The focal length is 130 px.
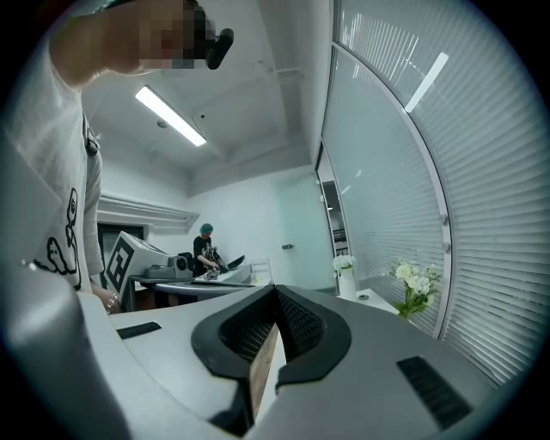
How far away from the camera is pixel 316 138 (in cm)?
160.0

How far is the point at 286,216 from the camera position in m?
2.444

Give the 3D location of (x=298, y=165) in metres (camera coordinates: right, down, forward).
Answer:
(0.474, -1.124, 2.499)

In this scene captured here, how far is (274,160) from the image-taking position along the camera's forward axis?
2.623m

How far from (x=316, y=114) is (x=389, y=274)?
1.748 meters

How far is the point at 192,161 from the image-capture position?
2.769 meters

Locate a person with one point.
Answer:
(205, 245)

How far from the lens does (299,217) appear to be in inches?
94.20

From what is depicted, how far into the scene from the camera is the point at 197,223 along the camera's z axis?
2.878 meters

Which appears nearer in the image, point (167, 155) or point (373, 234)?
point (373, 234)

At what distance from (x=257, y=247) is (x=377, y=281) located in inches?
81.96

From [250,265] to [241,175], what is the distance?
1.911m

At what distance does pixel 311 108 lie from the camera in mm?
1389

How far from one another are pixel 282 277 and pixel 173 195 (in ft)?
9.941

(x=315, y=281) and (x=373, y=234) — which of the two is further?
(x=315, y=281)

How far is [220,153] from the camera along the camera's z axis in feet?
8.523

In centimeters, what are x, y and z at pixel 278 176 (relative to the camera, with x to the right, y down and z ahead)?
(7.3, -89.7, 255.9)
